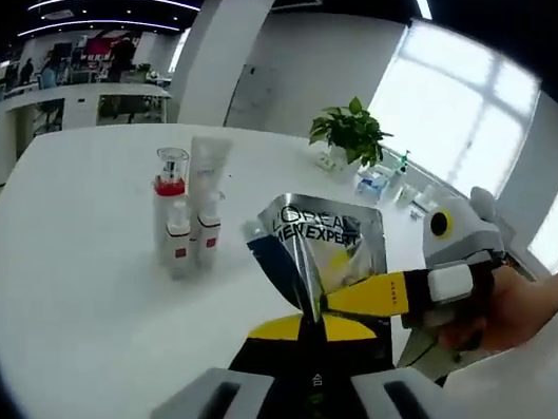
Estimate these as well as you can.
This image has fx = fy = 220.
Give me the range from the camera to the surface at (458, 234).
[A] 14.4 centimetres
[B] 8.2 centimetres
A
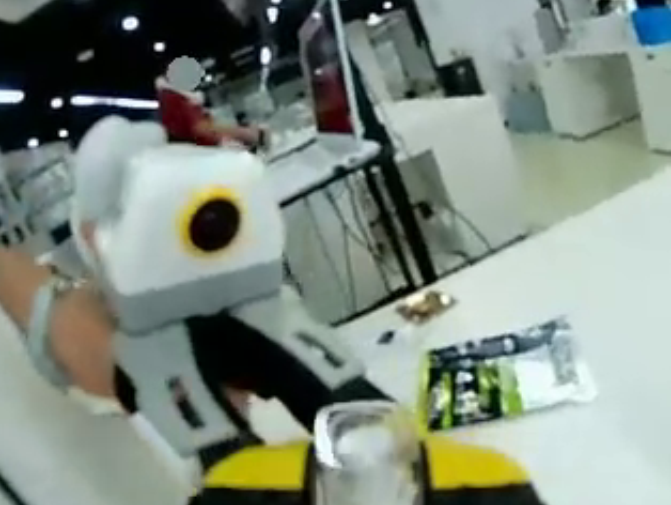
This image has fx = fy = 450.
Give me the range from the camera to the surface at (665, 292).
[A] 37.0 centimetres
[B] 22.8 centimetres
A
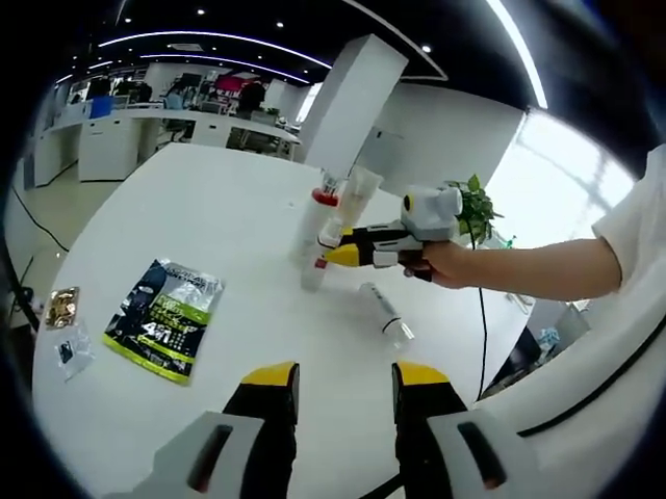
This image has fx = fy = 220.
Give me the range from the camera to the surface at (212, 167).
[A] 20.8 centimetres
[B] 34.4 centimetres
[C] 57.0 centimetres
C
